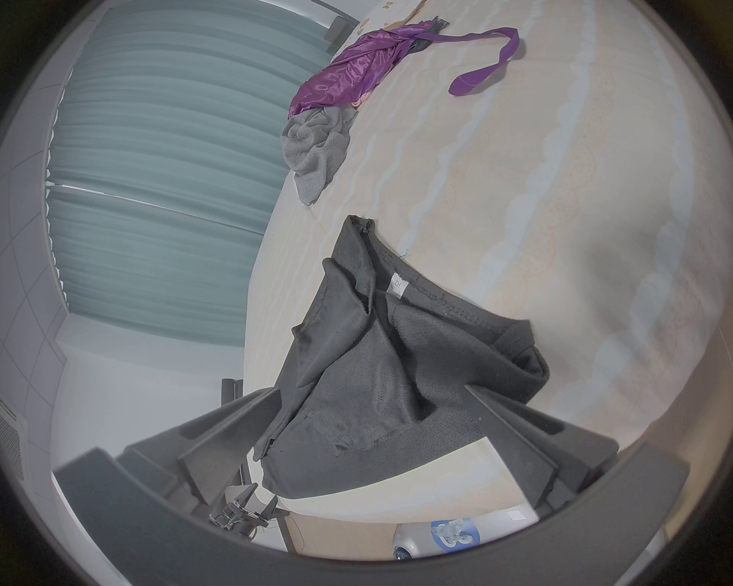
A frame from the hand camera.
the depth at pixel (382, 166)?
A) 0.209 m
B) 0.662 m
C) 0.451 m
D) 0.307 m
A
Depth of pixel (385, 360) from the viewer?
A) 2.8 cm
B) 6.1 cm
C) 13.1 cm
C
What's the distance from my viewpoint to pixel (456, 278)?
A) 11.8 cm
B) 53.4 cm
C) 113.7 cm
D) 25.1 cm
A
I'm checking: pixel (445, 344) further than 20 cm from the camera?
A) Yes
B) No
B
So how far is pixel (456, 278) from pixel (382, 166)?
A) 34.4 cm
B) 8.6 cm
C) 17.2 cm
C
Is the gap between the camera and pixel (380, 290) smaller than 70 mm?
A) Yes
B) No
B
